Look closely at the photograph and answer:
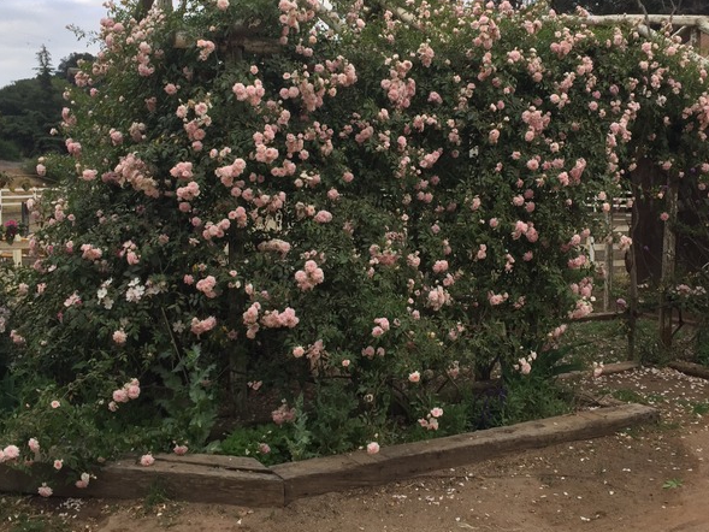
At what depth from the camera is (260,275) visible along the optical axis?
476cm

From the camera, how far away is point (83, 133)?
18.0 feet

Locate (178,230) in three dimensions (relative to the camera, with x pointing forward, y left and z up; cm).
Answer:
(490, 99, 20)

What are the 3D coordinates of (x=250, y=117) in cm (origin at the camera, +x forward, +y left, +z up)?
(482, 58, 84)

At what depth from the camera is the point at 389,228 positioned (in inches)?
200

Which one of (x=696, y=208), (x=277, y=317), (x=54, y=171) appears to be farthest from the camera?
(x=696, y=208)

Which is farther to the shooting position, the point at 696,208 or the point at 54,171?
the point at 696,208

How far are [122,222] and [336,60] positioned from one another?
5.08ft

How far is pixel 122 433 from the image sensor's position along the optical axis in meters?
4.72

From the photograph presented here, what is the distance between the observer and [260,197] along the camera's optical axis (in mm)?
4673

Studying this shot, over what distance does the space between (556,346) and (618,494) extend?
5.81 ft

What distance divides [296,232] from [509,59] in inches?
71.1

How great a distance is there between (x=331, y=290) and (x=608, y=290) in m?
4.52

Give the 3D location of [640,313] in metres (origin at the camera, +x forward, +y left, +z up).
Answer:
(7.29, -2.46, -0.41)

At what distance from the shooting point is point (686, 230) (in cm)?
712

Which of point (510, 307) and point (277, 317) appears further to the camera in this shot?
point (510, 307)

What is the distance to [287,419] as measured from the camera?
4900 mm

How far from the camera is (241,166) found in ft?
14.9

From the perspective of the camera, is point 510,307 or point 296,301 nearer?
point 296,301

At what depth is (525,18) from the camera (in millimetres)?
5795

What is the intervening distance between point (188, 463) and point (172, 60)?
2316mm

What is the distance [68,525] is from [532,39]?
402 cm

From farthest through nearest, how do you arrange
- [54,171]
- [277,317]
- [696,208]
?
[696,208]
[54,171]
[277,317]
